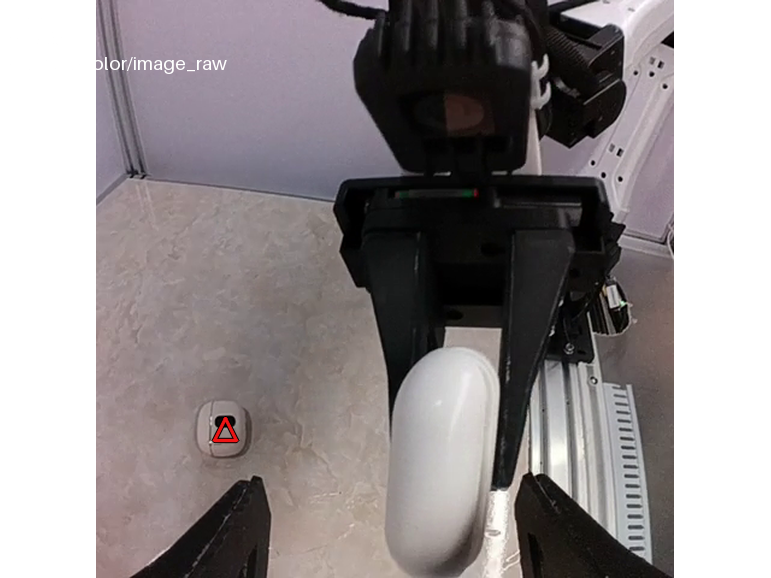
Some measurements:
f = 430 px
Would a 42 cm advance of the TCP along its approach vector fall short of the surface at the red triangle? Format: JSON {"value": false}
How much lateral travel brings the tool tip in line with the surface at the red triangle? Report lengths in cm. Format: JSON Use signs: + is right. {"right_cm": -14.1}
